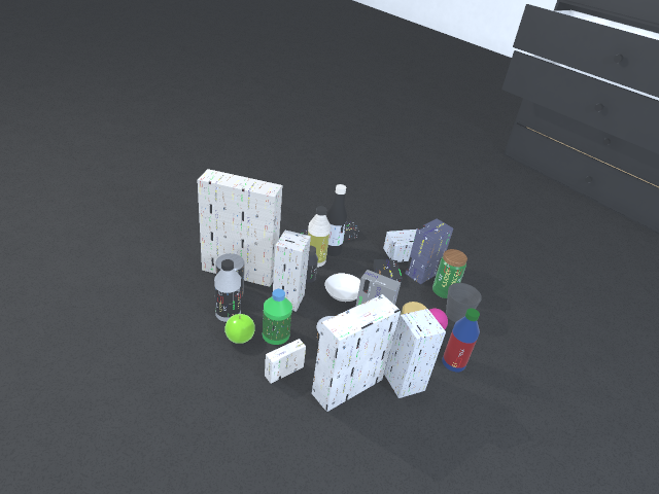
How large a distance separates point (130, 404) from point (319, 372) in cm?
40.8

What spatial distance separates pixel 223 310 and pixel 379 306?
42.6 cm

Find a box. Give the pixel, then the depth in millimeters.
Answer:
(239, 222), 1304 millimeters

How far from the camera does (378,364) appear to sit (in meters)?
1.128

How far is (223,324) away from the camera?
1273 millimetres

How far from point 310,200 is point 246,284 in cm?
51.8

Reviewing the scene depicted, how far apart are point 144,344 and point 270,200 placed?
0.460 m

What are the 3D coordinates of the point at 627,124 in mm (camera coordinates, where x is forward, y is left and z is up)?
(1671, -999, 412)

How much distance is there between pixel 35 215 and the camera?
5.098ft

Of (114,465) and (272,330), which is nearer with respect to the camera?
(114,465)

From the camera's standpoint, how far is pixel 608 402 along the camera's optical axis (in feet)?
3.959

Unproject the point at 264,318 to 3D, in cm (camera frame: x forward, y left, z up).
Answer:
(121.0, 15.9, -17.4)

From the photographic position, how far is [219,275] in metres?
1.217

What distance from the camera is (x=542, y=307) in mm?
1470

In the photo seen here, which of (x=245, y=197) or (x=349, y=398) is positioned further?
(x=245, y=197)

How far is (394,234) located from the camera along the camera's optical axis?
1.572m

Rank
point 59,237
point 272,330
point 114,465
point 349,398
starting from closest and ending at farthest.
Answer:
1. point 114,465
2. point 349,398
3. point 272,330
4. point 59,237

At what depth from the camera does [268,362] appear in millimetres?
1117

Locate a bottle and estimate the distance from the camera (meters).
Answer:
[337,221], 1.479 meters
